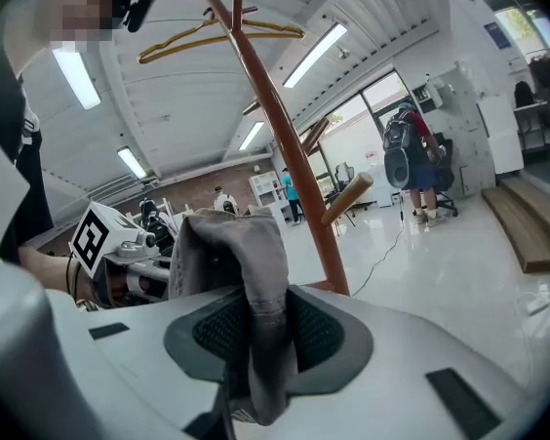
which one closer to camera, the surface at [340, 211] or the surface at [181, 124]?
The surface at [340, 211] is closer to the camera.

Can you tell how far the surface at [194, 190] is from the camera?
About 4.09 m.

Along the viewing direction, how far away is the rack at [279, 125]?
The depth is 0.19 m.

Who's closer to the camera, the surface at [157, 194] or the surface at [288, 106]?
The surface at [288, 106], I think.

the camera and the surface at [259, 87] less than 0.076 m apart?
No

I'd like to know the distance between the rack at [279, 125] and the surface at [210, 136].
My estimate is 3.69 m.

